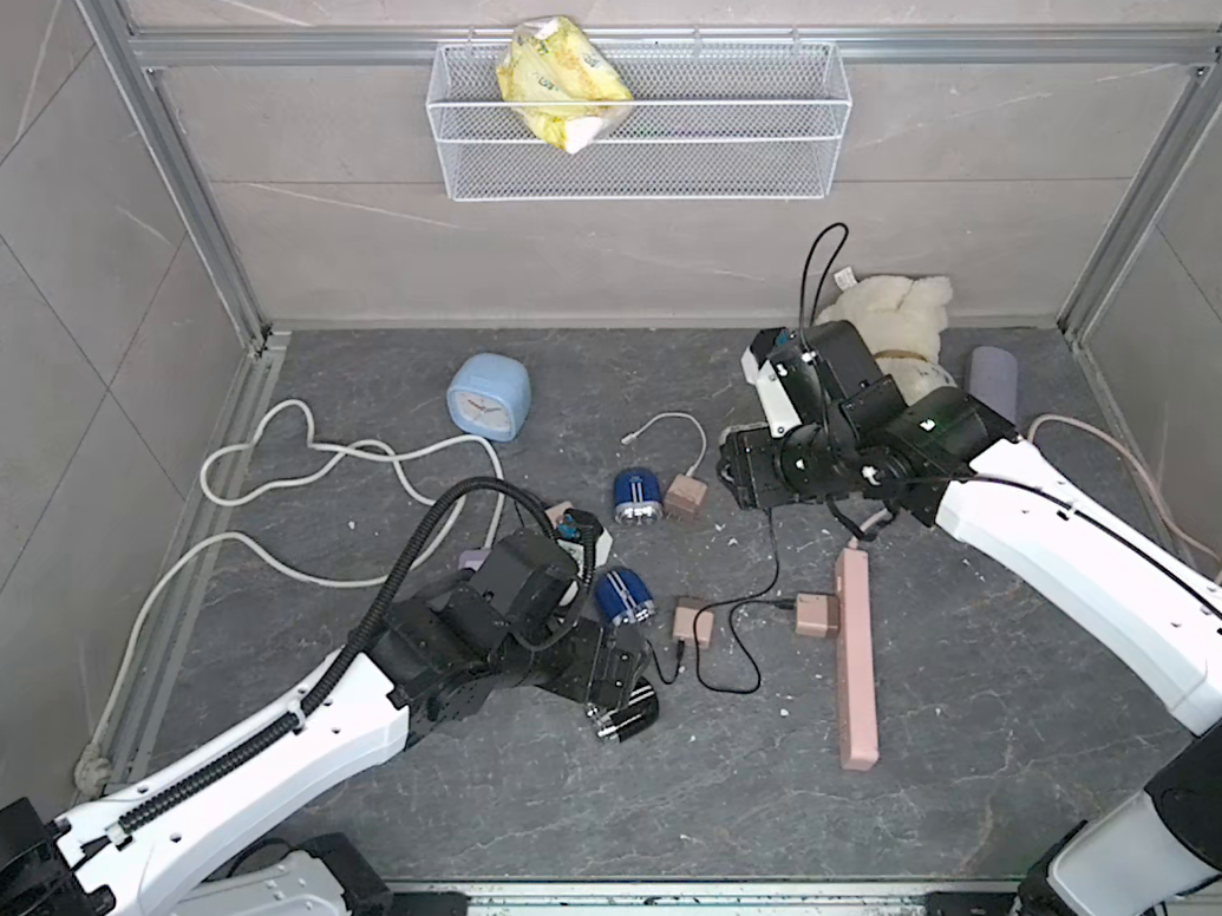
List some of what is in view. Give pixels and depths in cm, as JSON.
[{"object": "thin white USB cable", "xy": [631, 437], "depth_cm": 109.2}, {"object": "pink charger on pink strip", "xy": [817, 615], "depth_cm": 92.7}, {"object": "black silver shaver", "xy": [642, 706], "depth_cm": 85.8}, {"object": "pink USB charger front", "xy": [685, 494], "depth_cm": 102.5}, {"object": "blue shaver held", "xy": [639, 496], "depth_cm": 101.3}, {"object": "pink power cord", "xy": [1045, 417], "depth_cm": 109.6}]
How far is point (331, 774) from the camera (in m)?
0.51
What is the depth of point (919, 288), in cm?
112.5
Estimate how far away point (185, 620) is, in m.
0.97
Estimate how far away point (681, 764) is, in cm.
85.1
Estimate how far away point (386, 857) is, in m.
0.80
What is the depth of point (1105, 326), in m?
1.24
